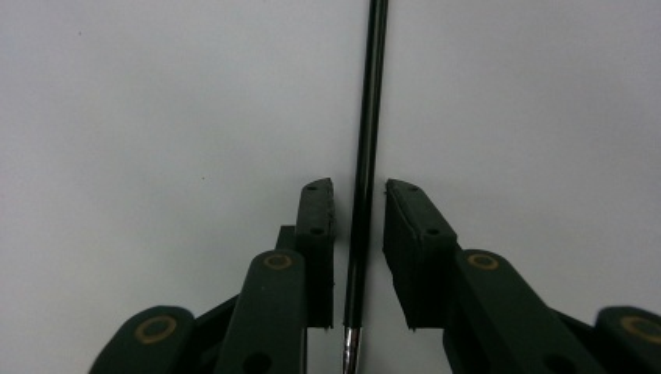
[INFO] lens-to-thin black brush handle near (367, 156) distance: 109 millimetres
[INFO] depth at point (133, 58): 110 millimetres
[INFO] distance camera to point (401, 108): 109 millimetres
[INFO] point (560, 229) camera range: 109 millimetres
